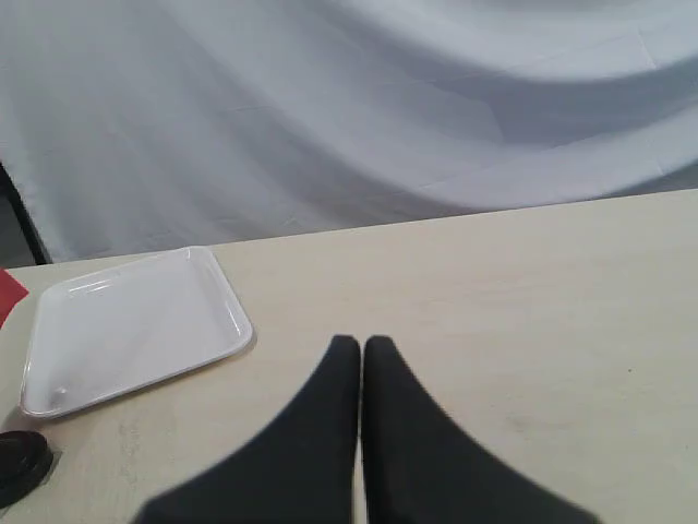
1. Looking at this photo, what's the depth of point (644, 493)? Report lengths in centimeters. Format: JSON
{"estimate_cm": 32.0}
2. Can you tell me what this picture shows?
A dark two-fingered gripper points over a pale wooden table with a white tray on the left, parts of a red object and a black object at the left edge, and a whitish sheet hanging behind.
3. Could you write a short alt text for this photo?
A gripper's view of a light wooden tabletop with a white tray in front of a pale cloth backdrop.
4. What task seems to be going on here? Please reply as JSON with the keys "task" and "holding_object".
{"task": "unclear; the gripper is over a mostly bare tabletop", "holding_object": false}
